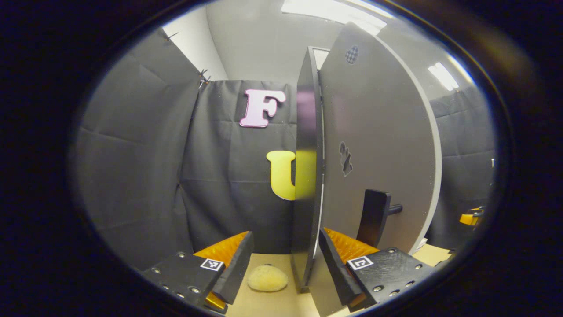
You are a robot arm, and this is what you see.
Report the depth value at pixel <261, 194>. (in centimetres) Just the number.
78
camera to pixel <253, 173> distance pls
(in centimetres) Just the number.
80
Relative to pixel <287, 109>, how far back does pixel <243, 70> sit? (in centimetres) Just the number.
128
Does the gap between the lens and pixel <326, 181> exceed 70 centimetres?
Nope.
Along the viewing direction, how far away is pixel <277, 90>? (in centimetres) Just the number.
97
What's the camera's distance to pixel <324, 181>? (in centimetres) Just the number.
32
